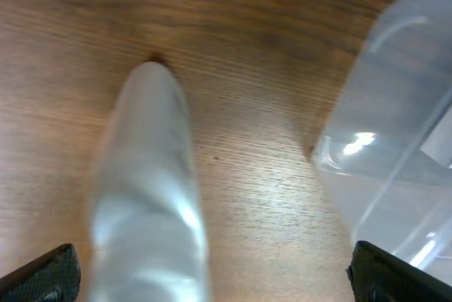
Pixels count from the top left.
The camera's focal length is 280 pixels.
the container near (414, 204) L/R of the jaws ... right
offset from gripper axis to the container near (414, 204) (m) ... 0.17 right, 0.07 down
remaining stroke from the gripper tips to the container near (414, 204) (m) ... 0.12
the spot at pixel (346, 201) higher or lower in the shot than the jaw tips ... higher
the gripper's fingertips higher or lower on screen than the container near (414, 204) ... lower
